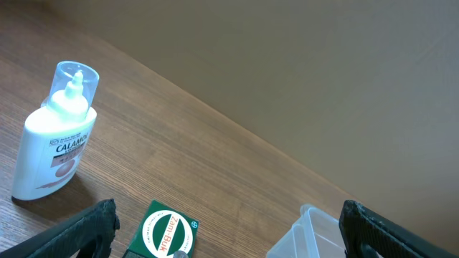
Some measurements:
To move the white calamine bottle at (58, 126) toward the middle of the image, do I slide it right or left?
right
Would the centre of the photo get closer to the container at (311, 240) if the container at (311, 240) were nudged slightly leftward?
yes
